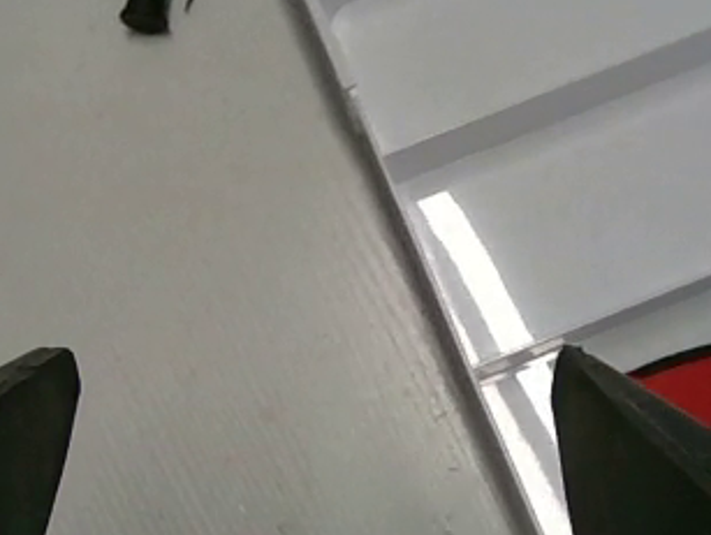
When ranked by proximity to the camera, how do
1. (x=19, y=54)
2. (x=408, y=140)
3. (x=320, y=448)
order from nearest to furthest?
1. (x=320, y=448)
2. (x=408, y=140)
3. (x=19, y=54)

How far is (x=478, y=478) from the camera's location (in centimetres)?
31.7

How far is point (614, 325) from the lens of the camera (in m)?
0.323

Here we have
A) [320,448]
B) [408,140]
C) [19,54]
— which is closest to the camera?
[320,448]

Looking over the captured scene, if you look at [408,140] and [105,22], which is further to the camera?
[105,22]

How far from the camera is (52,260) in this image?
0.355m

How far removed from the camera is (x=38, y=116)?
0.372 meters

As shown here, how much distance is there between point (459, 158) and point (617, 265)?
0.230 feet

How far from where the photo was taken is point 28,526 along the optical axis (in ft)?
0.423

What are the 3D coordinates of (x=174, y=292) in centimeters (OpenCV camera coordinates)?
(-6.9, 1.0, 34.6)

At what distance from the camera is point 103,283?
35.0 centimetres

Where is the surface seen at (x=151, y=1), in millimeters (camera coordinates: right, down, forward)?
(-82, -107, 365)

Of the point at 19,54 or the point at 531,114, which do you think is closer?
the point at 531,114

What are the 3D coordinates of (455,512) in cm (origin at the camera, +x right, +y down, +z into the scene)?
(3.4, 8.5, 31.4)

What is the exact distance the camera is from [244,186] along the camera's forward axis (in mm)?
355

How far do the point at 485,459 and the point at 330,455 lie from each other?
0.055 metres

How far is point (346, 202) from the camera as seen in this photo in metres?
0.349

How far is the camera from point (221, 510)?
32.2cm

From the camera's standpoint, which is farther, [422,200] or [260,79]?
[260,79]

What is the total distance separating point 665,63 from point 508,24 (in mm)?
62

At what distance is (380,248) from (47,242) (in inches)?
5.19

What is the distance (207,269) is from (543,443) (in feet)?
0.458

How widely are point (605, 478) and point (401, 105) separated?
249 millimetres
